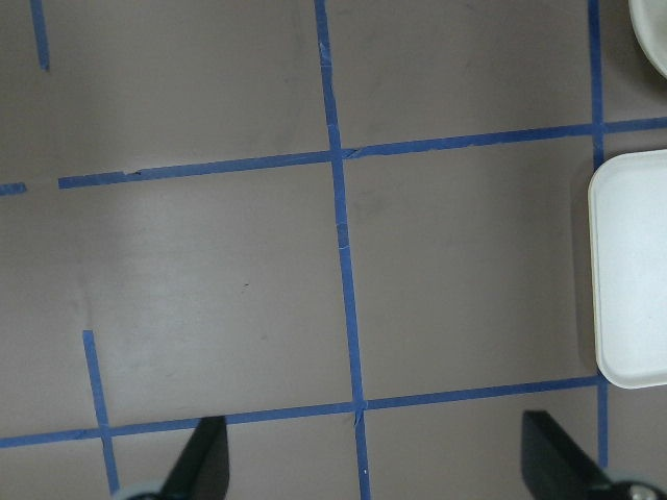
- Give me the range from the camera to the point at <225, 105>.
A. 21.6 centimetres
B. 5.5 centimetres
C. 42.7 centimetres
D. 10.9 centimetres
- C
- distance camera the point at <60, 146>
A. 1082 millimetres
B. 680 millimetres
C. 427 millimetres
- C
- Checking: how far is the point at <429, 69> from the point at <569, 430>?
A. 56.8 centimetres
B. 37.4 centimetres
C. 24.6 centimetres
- B
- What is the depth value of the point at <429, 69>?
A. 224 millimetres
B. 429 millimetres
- B
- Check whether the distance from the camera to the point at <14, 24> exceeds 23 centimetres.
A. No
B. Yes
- B
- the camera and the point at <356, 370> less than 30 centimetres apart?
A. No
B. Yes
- A
